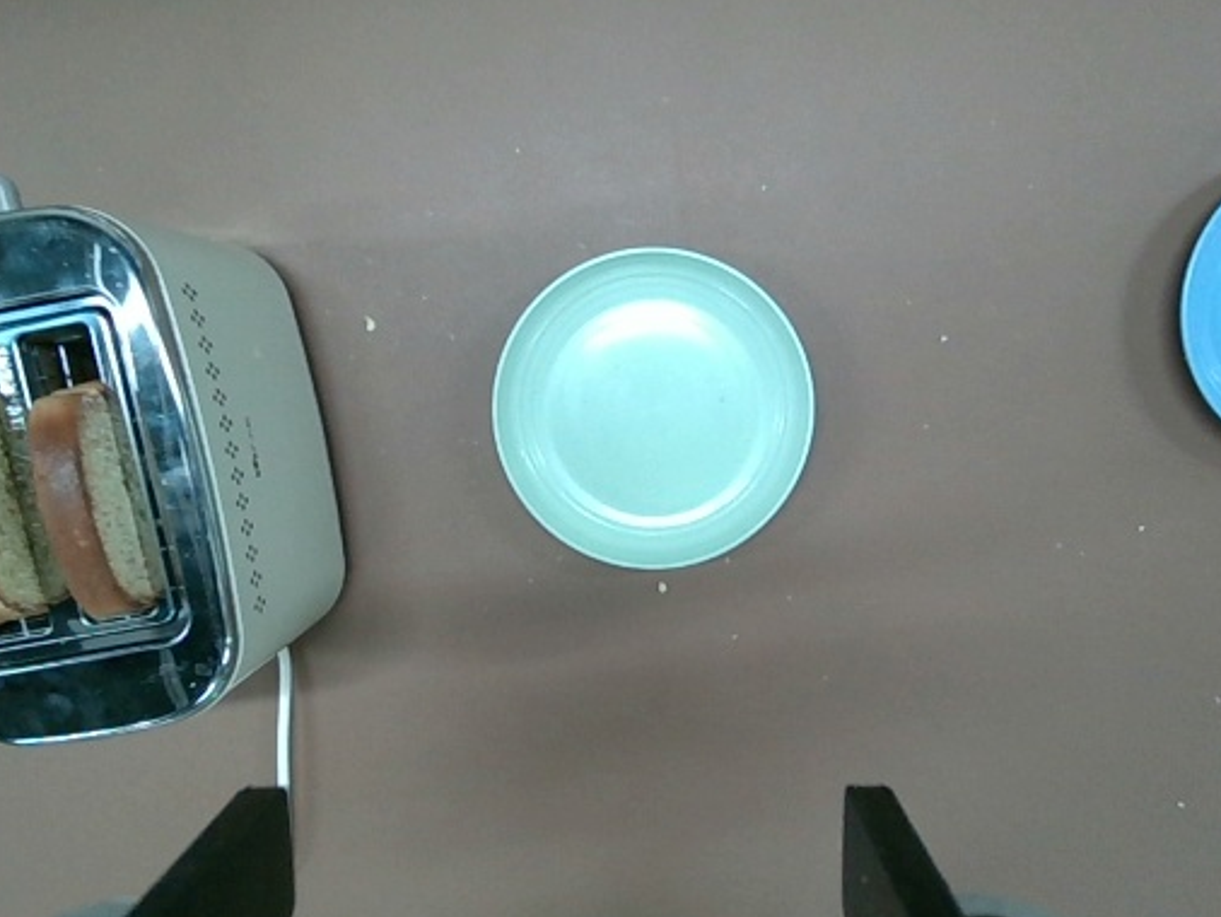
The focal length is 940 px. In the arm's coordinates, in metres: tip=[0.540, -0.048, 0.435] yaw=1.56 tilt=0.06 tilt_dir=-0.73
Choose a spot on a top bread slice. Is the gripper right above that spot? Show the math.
Top bread slice: at (95, 507)
Going straight down, the gripper lands at: (642, 457)
Error right in the picture ≈ -0.229 m
Error up in the picture ≈ 0.010 m (as if seen from straight overhead; perspective puts the point's pixel below the landing spot)
Picture right, in the arm's axes = (cos(yaw), sin(yaw)) = (cos(1.56), sin(1.56)) = (0.011, 1.000)
Picture up, in the arm's axes = (-sin(yaw), cos(yaw)) = (-1.000, 0.011)
Move = error right × picture right + error up × picture up = -0.229 × (0.011, 1.000) + 0.010 × (-1.000, 0.011) = (-0.013, -0.229) m
Goal = tip + move = (0.540, -0.048) + (-0.013, -0.229) = (0.527, -0.277) m
Distance to move = √((-0.013)² + (-0.229)²) = 0.229 m
Lined up (within 0.02 m)? 0.229 ≥ 0.02, so no
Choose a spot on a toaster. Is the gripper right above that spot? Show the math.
Toaster: at (25, 302)
Going straight down, the gripper lands at: (642, 457)
Error right in the picture ≈ -0.271 m
Error up in the picture ≈ 0.098 m
Picture right, in the arm's axes = (cos(yaw), sin(yaw)) = (cos(1.56), sin(1.56)) = (0.011, 1.000)
Picture up, in the arm's axes = (-sin(yaw), cos(yaw)) = (-1.000, 0.011)
Move = error right × picture right + error up × picture up = -0.271 × (0.011, 1.000) + 0.098 × (-1.000, 0.011) = (-0.101, -0.270) m
Goal = tip + move = (0.540, -0.048) + (-0.101, -0.270) = (0.439, -0.318) m
Distance to move = √((-0.101)² + (-0.270)²) = 0.288 m
Lined up (within 0.02 m)? 0.288 ≥ 0.02, so no
